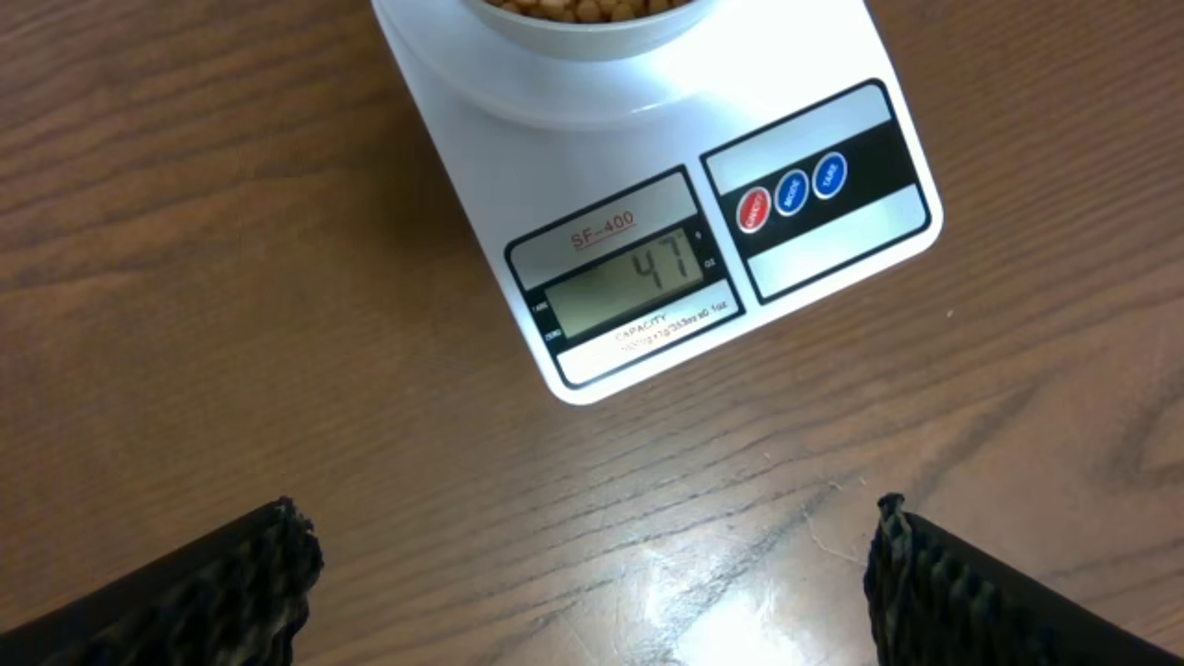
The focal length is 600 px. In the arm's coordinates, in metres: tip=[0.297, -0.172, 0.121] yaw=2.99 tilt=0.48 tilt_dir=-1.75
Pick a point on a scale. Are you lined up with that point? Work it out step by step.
Scale: pixel (692, 178)
Where the gripper would land: (588, 432)
Gap right in the picture ≈ 0.034 m
Gap up in the picture ≈ 0.088 m
Picture right, in the arm's axes = (cos(yaw), sin(yaw)) = (cos(2.99), sin(2.99)) = (-0.989, 0.151)
Picture up, in the arm's axes = (-sin(yaw), cos(yaw)) = (-0.151, -0.989)
Move = gap right * picture right + gap up * picture up = 0.034 * (-0.989, 0.151) + 0.088 * (-0.151, -0.989) = (-0.047, -0.082) m
Goal = tip + move = (0.297, -0.172) + (-0.047, -0.082) = (0.250, -0.254) m
Distance to move = sqrt((-0.047)^2 + (-0.082)^2) = 0.095 m
Lined up (within 0.02 m)? 0.095 >= 0.02, so no
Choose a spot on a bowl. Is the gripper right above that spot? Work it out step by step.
Bowl: pixel (561, 39)
Where the gripper would land: (588, 432)
Gap right in the picture ≈ -0.008 m
Gap up in the picture ≈ 0.109 m
Picture right, in the arm's axes = (cos(yaw), sin(yaw)) = (cos(2.99), sin(2.99)) = (-0.989, 0.151)
Picture up, in the arm's axes = (-sin(yaw), cos(yaw)) = (-0.151, -0.989)
Move = gap right * picture right + gap up * picture up = -0.008 * (-0.989, 0.151) + 0.109 * (-0.151, -0.989) = (-0.009, -0.109) m
Goal = tip + move = (0.297, -0.172) + (-0.009, -0.109) = (0.288, -0.281) m
Distance to move = sqrt((-0.009)^2 + (-0.109)^2) = 0.109 m
Lined up (within 0.02 m)? 0.109 >= 0.02, so no
